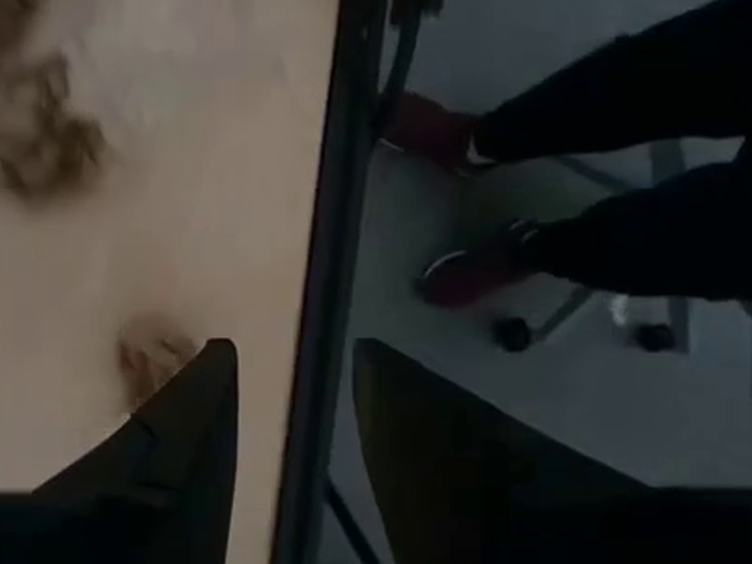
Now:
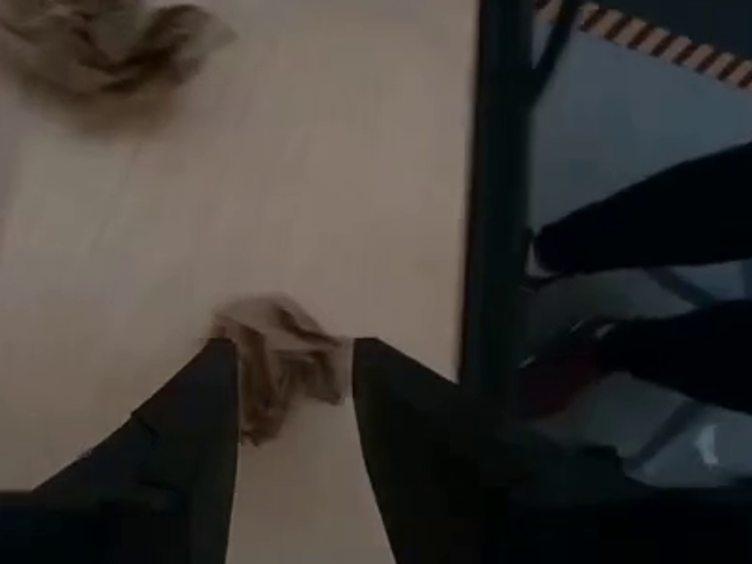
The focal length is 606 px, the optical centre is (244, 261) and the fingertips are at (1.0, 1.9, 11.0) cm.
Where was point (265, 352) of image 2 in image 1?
[149, 365]
